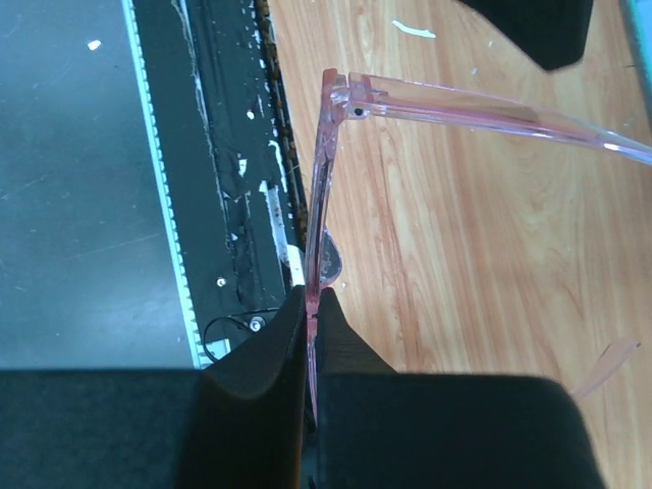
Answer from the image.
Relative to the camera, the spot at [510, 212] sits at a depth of 12.3 inches.
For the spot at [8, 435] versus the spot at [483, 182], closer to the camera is the spot at [8, 435].
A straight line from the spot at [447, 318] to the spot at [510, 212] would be 3.6 inches long.
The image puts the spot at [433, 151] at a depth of 12.8 inches.
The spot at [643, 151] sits 10.9 inches from the camera.
